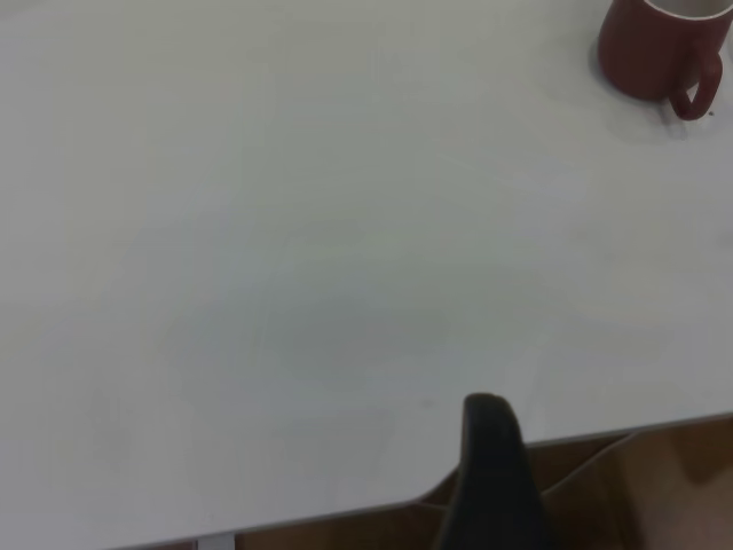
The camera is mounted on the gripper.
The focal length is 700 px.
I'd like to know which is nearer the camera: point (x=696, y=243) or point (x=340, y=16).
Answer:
point (x=696, y=243)
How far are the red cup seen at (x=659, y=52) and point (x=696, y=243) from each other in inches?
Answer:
5.9 inches
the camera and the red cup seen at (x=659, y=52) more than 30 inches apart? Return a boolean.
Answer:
false
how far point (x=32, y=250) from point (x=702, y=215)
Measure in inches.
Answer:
20.2 inches
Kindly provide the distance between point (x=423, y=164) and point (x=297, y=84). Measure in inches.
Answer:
5.3 inches
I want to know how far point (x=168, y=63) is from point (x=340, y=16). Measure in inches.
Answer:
6.2 inches
